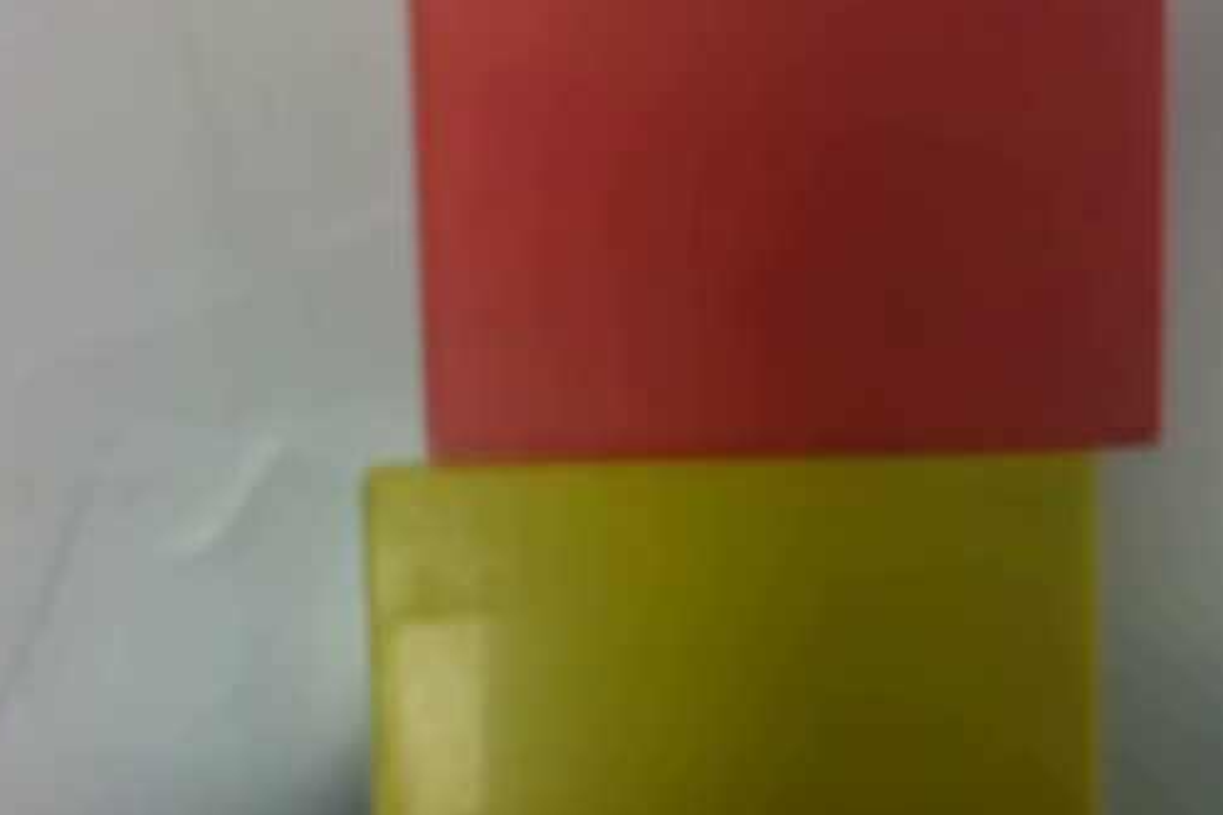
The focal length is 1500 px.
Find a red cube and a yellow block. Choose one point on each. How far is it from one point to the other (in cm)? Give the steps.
Red cube: at (759, 201), depth ≈ 8.9 cm
Yellow block: at (737, 732), depth ≈ 8.9 cm
Offset in the image plane ≈ 3.1 cm
Depth offset = 8.9 - 8.9 = 0.0 cm
Distance = √(offset in the image plane² + depth offset²) = √(3.1² + 0.0²) = 3.1 cm
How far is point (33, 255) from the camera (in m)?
0.112
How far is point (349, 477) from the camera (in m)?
0.113
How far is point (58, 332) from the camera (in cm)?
11.2
